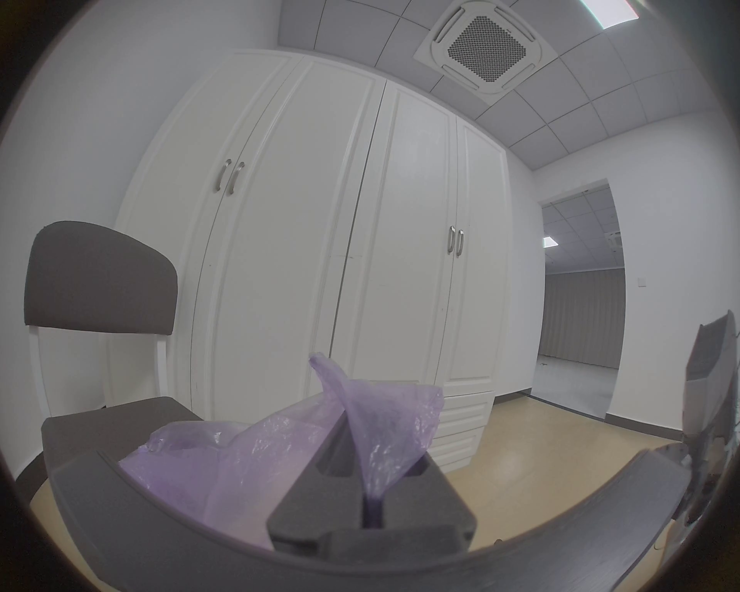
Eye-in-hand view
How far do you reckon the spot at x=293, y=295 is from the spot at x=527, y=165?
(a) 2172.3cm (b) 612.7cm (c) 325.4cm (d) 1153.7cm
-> c
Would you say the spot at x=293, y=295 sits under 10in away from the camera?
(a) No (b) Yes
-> a
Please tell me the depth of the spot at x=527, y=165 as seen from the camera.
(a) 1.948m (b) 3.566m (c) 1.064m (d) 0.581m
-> a
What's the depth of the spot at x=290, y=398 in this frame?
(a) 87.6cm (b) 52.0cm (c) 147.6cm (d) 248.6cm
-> b
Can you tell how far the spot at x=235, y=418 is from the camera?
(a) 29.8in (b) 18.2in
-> b
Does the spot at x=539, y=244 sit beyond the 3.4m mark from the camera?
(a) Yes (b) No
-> b
